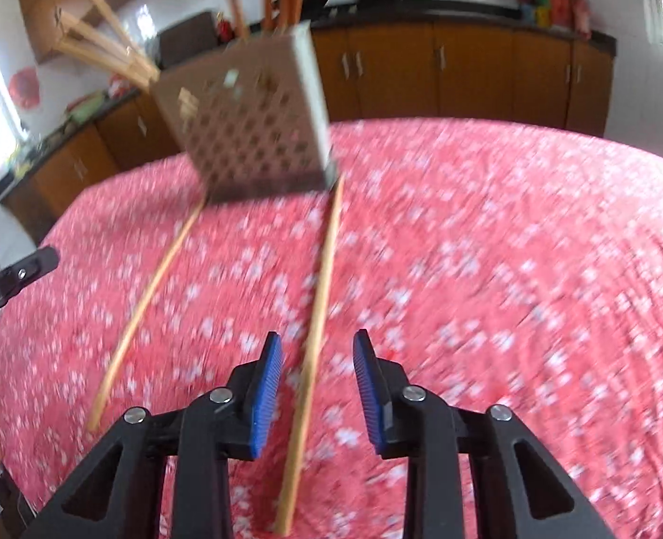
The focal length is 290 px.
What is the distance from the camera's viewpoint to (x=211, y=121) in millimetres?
203

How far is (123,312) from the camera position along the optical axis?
0.20 metres

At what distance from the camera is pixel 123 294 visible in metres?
0.21

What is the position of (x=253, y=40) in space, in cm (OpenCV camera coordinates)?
(-5.1, -15.6, 14.8)

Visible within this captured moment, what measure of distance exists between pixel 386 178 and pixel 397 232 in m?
0.07

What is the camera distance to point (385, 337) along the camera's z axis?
155 millimetres

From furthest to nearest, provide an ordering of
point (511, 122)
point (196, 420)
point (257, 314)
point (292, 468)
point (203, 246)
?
point (511, 122)
point (203, 246)
point (257, 314)
point (292, 468)
point (196, 420)

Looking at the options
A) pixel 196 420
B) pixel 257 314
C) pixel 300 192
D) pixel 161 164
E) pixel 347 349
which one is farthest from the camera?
pixel 161 164

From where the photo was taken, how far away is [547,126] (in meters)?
1.13

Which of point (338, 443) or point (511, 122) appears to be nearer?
point (338, 443)

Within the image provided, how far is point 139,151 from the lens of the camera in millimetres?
1367

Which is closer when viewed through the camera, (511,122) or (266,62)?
(266,62)

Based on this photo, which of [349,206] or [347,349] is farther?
[349,206]

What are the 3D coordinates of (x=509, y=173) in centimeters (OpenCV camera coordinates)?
(17.5, -9.2, 23.6)

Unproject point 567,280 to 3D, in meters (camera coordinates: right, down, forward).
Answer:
(0.161, 0.008, 0.151)

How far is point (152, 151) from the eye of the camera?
1.38 metres

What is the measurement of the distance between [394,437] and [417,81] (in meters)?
1.42

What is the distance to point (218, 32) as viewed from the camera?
1.25m

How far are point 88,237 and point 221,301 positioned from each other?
0.989ft

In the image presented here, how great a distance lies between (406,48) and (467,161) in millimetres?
1133

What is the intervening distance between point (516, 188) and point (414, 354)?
0.612ft

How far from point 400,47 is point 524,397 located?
1357 millimetres

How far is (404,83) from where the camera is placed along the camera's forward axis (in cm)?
110.9
